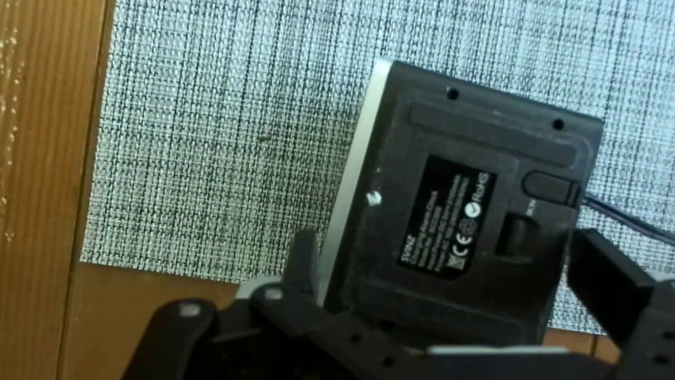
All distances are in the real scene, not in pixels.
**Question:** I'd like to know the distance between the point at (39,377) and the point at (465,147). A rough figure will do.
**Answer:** roughly 225 mm

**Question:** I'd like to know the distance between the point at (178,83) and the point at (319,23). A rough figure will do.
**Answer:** roughly 69 mm

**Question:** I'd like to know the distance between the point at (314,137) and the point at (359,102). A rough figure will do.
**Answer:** roughly 26 mm

